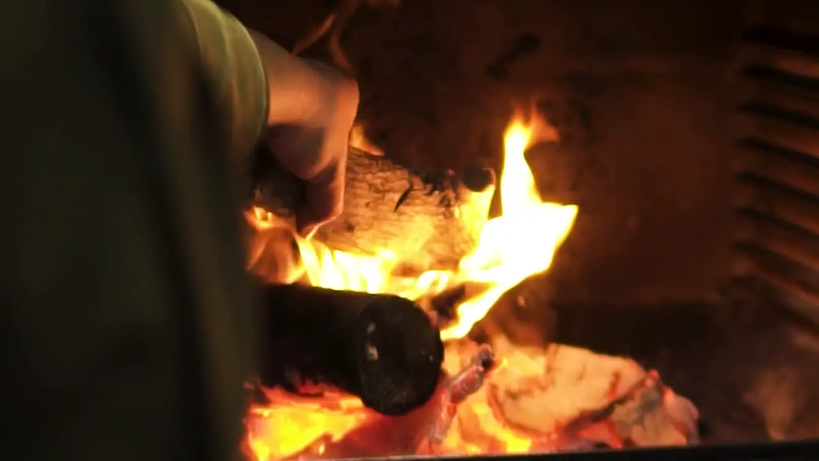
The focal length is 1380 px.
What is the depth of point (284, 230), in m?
1.000
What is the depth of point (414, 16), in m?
1.010
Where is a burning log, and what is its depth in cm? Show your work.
Position in the image: (389, 207)
Edges: (251, 189), (483, 219)
Apparent span = √((483 - 251)² + (219 - 189)²) = 234 px
Physical span ≈ 17.0 cm
Depth = focal length · physical span / apparent span = 1380 · 17.0 / 234 = 100.3 cm
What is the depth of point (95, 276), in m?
0.535
